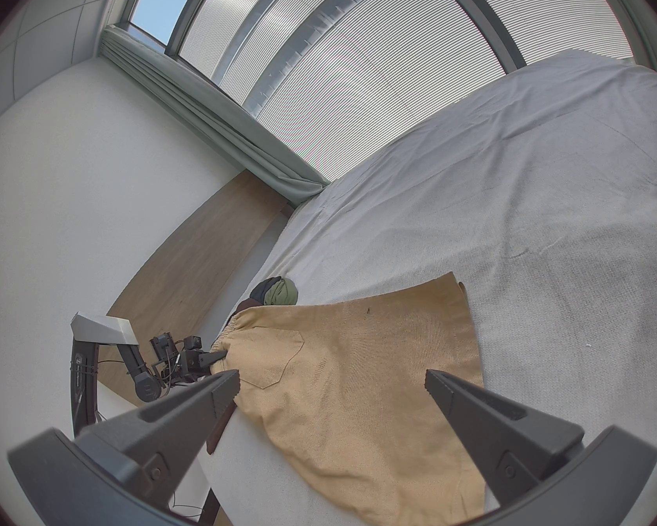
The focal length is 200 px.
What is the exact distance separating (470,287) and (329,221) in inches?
21.85

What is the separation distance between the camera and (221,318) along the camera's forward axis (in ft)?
3.048

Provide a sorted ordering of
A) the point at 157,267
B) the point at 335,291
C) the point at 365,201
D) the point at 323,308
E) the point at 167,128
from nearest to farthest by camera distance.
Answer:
1. the point at 323,308
2. the point at 335,291
3. the point at 365,201
4. the point at 157,267
5. the point at 167,128

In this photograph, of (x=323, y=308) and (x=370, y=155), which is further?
(x=370, y=155)

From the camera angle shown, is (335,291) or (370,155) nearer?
(335,291)

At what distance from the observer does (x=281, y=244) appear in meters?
1.044

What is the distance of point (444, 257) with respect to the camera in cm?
25.9

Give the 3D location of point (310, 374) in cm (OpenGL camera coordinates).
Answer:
(-2.7, -16.1, -27.0)

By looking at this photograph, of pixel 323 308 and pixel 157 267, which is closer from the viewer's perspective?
pixel 323 308

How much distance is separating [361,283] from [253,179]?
1.289m

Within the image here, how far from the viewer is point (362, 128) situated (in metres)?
1.034

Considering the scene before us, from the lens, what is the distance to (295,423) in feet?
0.720

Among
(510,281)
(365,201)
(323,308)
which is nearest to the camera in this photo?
(510,281)

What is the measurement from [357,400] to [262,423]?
0.494 ft

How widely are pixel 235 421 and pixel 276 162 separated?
4.335 ft

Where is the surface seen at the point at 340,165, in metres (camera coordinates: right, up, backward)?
(0.077, 0.624, -1.226)

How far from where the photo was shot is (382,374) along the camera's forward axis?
0.700ft

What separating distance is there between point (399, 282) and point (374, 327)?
7.9cm

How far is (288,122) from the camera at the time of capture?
1089 mm

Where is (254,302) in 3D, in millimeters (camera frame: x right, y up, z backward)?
(-227, -119, -597)

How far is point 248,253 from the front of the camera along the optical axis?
113.8 cm

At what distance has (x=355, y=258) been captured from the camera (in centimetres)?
43.5

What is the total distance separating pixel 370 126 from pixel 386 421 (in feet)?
4.165
